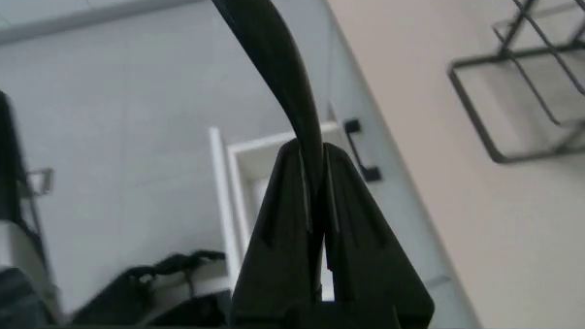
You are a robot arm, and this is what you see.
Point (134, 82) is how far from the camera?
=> Roughly 1484 millimeters
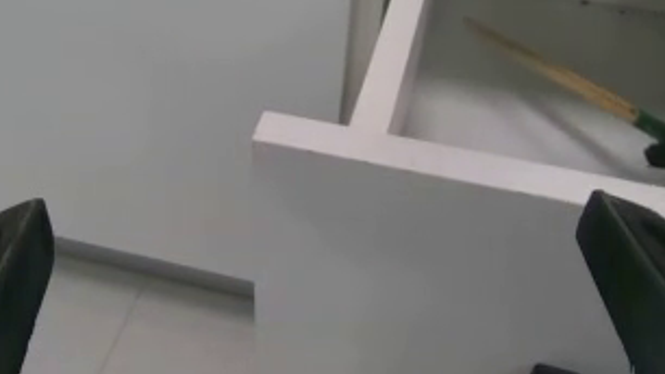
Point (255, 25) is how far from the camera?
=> Roughly 529 millimeters
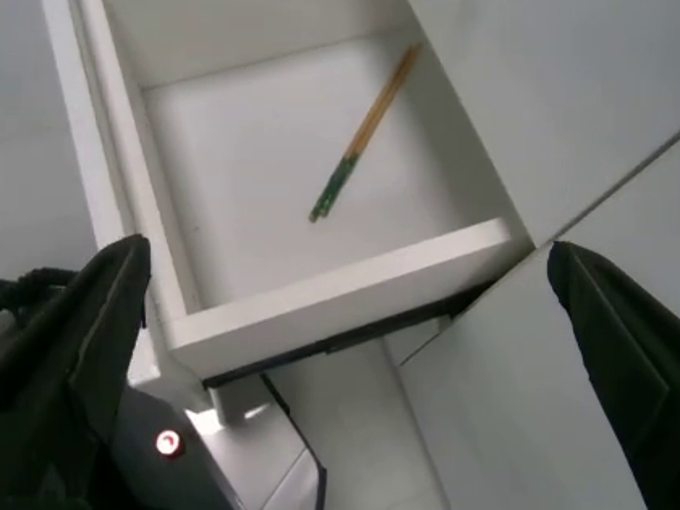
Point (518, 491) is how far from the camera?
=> Roughly 454 millimeters
